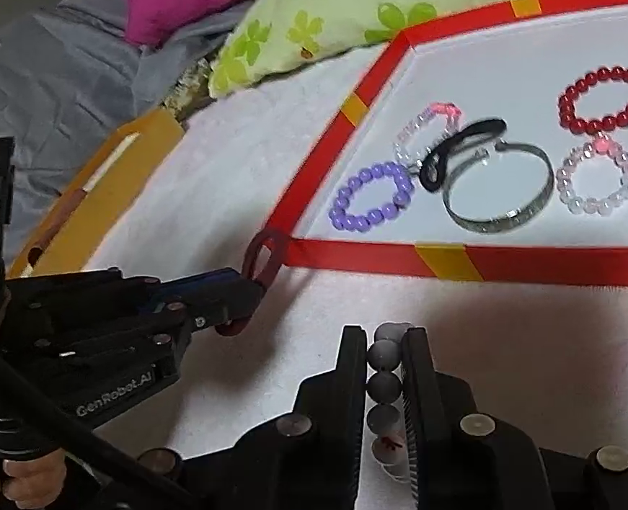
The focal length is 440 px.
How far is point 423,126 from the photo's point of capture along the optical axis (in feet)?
0.975

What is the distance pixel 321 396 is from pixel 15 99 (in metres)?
0.960

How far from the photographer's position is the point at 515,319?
0.175 metres

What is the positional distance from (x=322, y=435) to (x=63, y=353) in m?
0.119

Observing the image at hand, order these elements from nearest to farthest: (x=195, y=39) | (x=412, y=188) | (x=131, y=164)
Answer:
(x=412, y=188), (x=131, y=164), (x=195, y=39)

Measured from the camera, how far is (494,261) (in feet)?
0.579

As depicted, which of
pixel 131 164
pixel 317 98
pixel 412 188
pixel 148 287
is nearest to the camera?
pixel 148 287

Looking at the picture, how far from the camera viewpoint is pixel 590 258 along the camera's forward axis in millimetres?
146

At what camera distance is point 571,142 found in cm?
20.8

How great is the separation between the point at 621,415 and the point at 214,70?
696 millimetres

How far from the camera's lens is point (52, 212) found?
0.677 metres

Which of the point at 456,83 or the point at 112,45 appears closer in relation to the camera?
the point at 456,83

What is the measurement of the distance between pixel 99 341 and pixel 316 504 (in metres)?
0.120

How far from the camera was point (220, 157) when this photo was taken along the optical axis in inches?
19.14

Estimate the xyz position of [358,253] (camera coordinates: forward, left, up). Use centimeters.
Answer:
(22.5, -2.3, 0.1)

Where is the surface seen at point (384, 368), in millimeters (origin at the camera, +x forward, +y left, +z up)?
(125, -20, -33)

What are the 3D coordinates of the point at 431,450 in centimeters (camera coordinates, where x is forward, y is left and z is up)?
(7.6, -2.1, -3.7)

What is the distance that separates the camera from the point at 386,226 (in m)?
0.255

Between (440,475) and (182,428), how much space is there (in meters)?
0.226

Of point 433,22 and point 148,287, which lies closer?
point 148,287

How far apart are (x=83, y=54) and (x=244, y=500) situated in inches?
39.26

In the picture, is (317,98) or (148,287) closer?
(148,287)

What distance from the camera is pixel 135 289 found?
0.690ft
